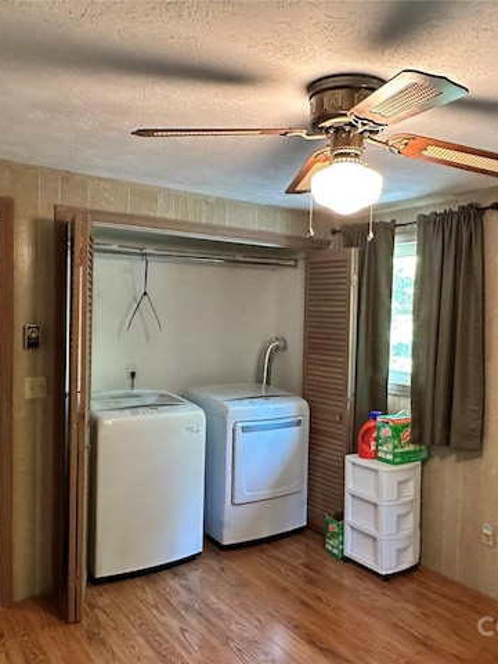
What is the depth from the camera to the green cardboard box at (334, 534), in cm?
366.0
